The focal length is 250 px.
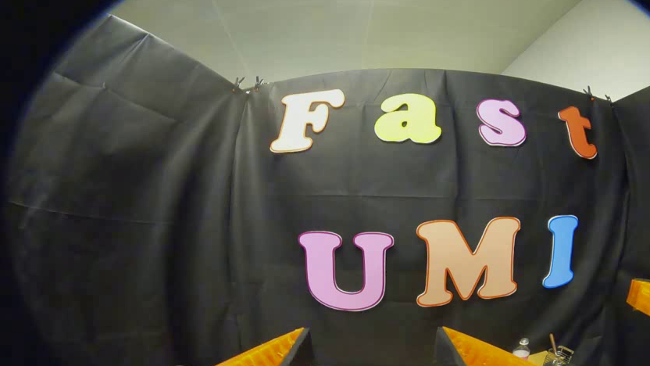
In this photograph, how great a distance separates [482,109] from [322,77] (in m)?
0.707

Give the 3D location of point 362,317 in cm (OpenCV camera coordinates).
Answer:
(10.3, 47.3, 66.9)

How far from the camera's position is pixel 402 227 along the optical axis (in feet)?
2.322

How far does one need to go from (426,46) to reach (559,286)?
2.245 meters

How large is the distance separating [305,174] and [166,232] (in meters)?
0.522

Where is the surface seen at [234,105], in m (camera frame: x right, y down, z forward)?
(-0.442, -0.423, 1.096)

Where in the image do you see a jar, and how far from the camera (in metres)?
(523,350), 0.381 metres

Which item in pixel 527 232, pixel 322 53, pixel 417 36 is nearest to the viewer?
pixel 527 232

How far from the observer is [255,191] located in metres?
0.912

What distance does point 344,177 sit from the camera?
822mm

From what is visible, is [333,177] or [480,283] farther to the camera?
[333,177]

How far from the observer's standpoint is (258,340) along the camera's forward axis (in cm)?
73.5

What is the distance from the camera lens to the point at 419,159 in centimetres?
76.2

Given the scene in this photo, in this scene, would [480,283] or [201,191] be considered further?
[201,191]

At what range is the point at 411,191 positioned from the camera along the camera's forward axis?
73.5 centimetres

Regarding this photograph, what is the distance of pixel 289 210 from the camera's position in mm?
844

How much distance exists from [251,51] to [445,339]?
2.737 meters

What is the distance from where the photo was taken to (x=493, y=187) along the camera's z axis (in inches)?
25.43
